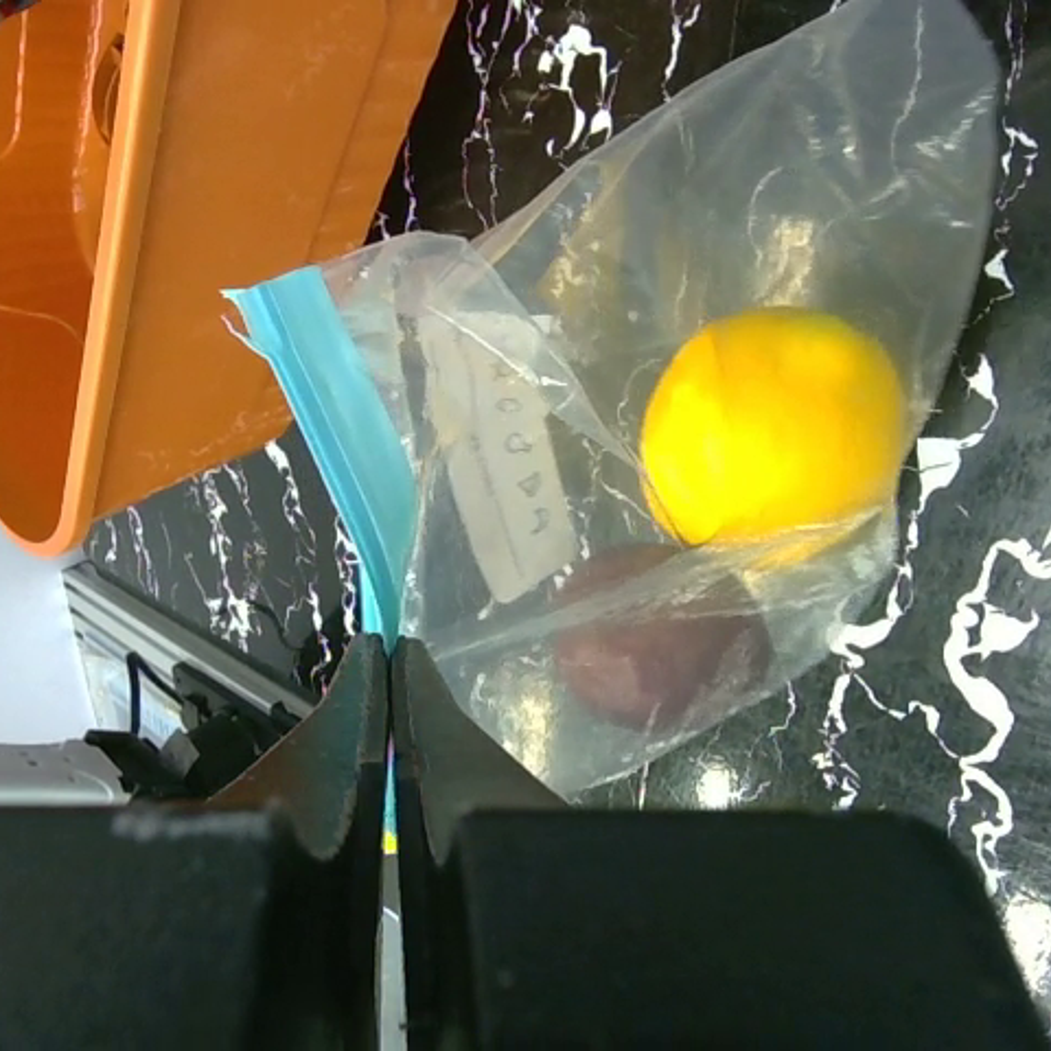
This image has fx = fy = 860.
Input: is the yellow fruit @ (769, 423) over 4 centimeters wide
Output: Yes
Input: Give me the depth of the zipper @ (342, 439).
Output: 13.8 centimeters
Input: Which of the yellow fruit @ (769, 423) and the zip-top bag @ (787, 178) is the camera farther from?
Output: The zip-top bag
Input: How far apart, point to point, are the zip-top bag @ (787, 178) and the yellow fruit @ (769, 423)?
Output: 9.4 centimeters
